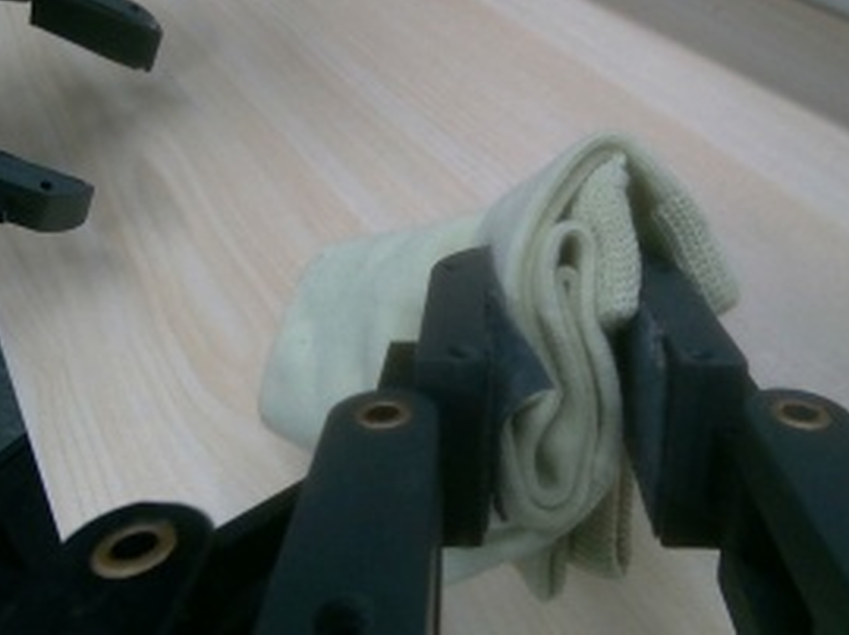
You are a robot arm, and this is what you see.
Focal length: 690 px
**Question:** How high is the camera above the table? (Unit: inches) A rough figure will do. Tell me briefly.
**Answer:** The camera is 6 inches above the table.

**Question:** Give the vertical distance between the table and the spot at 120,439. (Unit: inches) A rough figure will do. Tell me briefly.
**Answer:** The spot at 120,439 is 0 inches above the table.

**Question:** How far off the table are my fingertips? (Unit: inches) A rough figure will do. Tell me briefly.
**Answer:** The tool tip's height over the table is 2 inches.

